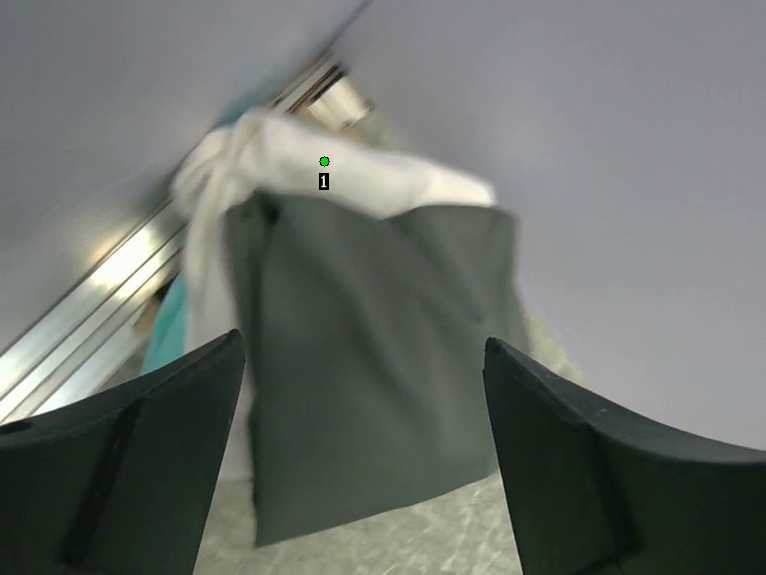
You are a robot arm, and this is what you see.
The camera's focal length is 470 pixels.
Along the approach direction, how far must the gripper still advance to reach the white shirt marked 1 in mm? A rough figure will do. roughly 126 mm
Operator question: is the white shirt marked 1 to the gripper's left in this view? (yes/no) yes
